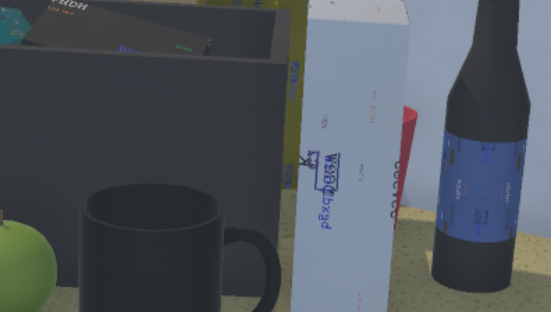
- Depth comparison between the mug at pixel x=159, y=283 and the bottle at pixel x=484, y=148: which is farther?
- the bottle
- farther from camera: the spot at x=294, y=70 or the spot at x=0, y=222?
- the spot at x=294, y=70
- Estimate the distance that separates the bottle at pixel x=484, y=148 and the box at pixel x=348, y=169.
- 6 in
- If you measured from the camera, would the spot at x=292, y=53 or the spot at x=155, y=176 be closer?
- the spot at x=155, y=176
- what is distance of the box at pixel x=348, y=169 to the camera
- 29 in
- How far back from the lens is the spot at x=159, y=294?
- 28 in
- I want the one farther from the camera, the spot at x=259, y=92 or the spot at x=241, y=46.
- the spot at x=241, y=46
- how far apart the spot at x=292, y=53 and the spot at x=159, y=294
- 16 in
